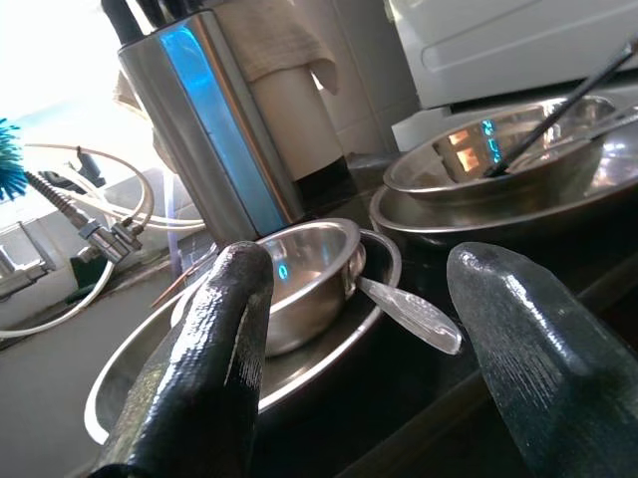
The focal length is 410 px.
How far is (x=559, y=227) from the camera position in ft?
0.685

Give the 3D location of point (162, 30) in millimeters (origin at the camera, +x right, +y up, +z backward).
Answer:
(-151, 196, -381)

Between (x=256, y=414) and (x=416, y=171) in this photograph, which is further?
(x=416, y=171)

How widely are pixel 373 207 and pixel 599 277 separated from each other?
15.3 cm

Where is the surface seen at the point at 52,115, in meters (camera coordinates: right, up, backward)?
(-0.395, 0.175, -0.583)

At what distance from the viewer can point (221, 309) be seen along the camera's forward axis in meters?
0.068

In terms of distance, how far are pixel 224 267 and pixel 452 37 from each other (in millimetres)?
511

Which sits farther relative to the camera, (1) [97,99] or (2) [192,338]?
(1) [97,99]

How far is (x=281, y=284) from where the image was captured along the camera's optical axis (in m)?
0.272

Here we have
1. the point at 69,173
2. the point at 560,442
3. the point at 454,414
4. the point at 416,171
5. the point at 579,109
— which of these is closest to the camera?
the point at 560,442

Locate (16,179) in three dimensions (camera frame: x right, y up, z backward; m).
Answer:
(-0.316, 0.055, -0.410)

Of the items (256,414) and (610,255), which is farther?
(610,255)

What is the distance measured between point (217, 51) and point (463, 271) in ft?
1.251

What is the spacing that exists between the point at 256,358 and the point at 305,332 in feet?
0.496

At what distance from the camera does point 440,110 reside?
0.562 meters

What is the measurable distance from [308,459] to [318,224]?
0.147 m

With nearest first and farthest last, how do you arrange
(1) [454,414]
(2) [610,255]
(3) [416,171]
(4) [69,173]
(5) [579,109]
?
(1) [454,414] → (2) [610,255] → (5) [579,109] → (3) [416,171] → (4) [69,173]

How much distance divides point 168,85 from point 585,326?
415 mm

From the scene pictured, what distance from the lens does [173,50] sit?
15.09 inches

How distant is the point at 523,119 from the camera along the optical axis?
29.4cm

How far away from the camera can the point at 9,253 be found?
0.548m

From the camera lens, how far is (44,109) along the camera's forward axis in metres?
0.578

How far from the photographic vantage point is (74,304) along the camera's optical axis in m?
0.564
